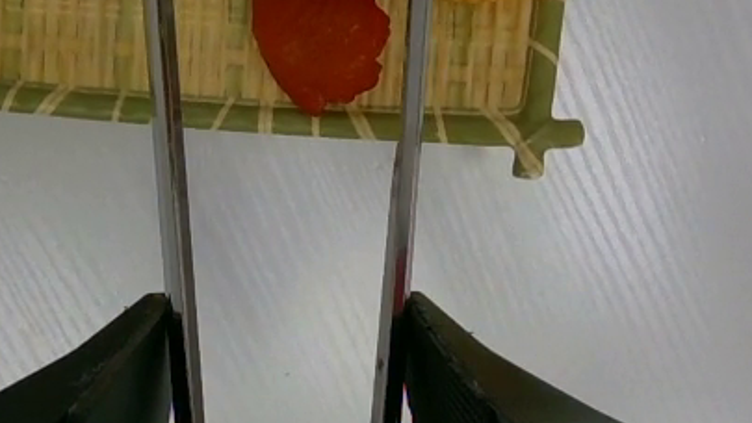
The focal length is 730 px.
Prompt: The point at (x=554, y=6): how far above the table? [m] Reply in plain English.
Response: Its height is 0.016 m.

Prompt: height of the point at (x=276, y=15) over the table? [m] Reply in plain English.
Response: Its height is 0.017 m.

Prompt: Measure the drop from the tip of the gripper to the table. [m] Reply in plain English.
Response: The drop is 0.097 m.

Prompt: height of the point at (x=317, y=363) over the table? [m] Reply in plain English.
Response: It's 0.000 m up.

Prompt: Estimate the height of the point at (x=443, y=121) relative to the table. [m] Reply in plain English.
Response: Its height is 0.017 m.

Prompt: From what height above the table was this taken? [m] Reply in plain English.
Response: The camera is at 0.237 m.

